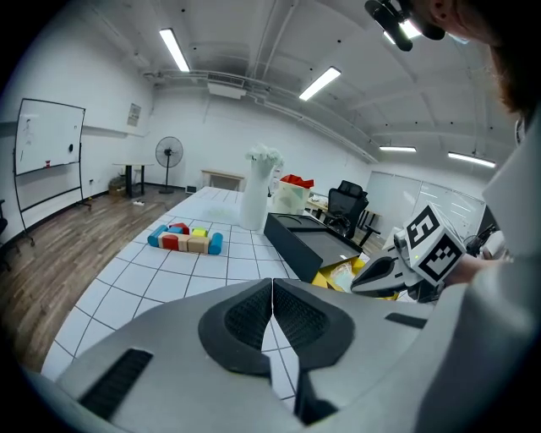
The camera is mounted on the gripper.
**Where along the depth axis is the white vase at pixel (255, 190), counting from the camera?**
16.6 inches

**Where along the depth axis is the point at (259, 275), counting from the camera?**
10.3 inches

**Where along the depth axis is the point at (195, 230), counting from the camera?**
12.0 inches

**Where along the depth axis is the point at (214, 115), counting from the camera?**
110.3 inches

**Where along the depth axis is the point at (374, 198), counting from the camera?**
165.3 inches

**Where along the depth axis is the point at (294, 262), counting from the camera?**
11.7 inches

